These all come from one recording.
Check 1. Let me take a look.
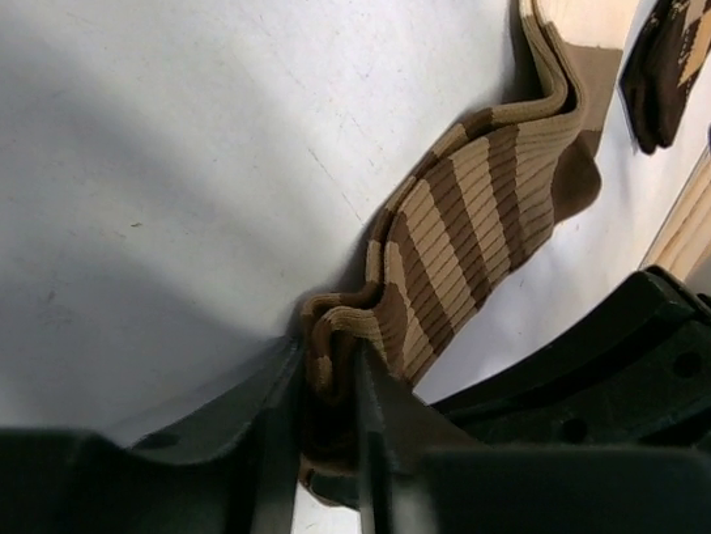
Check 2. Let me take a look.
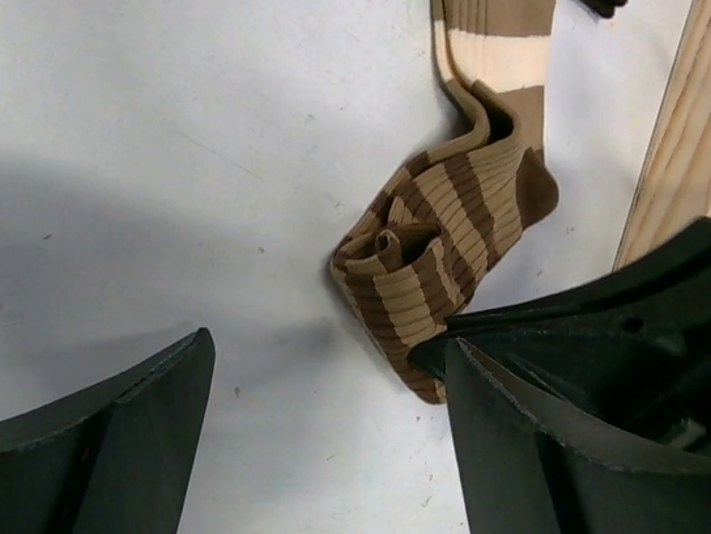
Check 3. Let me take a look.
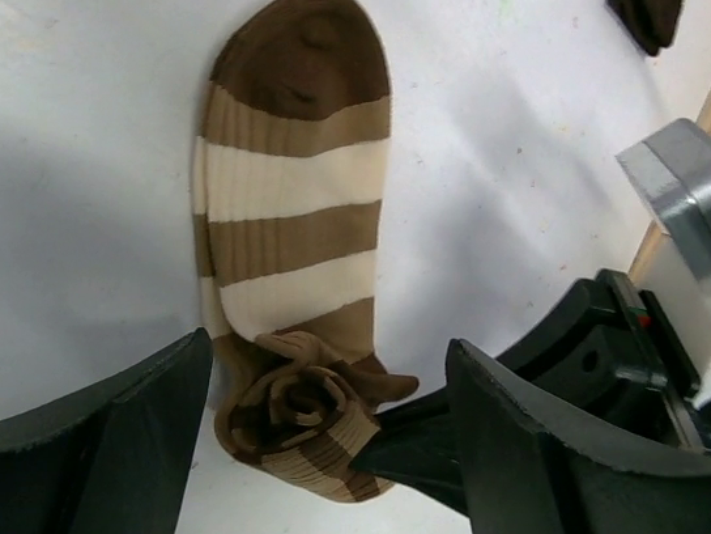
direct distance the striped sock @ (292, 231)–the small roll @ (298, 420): 71 millimetres.
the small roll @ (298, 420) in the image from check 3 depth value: 189 millimetres.
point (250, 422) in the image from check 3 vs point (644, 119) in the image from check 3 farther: Point (644, 119) in the image from check 3.
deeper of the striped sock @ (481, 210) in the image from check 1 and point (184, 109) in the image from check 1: The striped sock @ (481, 210) in the image from check 1.
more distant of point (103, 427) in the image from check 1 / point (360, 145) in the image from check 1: Point (360, 145) in the image from check 1.
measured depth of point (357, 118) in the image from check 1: 136 millimetres.
